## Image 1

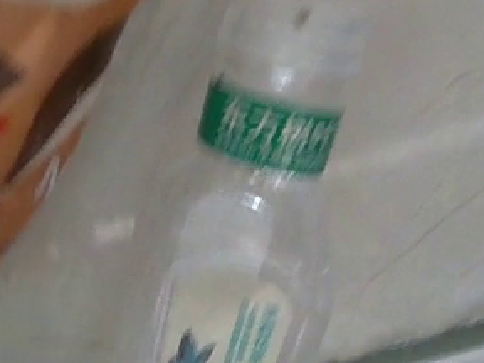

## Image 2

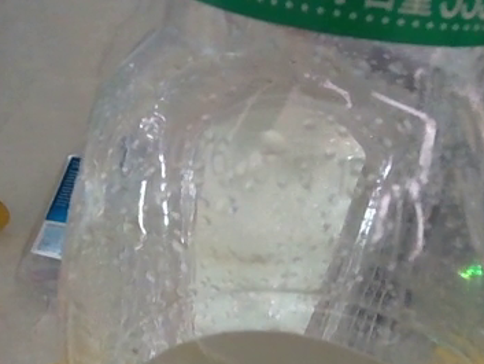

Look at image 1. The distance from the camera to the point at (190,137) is twenty-two centimetres.
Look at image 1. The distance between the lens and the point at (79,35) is seventeen centimetres.
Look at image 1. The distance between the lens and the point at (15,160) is seventeen centimetres.
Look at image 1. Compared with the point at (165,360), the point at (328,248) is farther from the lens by six centimetres.
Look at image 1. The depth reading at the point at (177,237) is nineteen centimetres.
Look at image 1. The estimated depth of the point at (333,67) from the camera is seventeen centimetres.
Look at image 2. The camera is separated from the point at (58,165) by fifty-one centimetres.
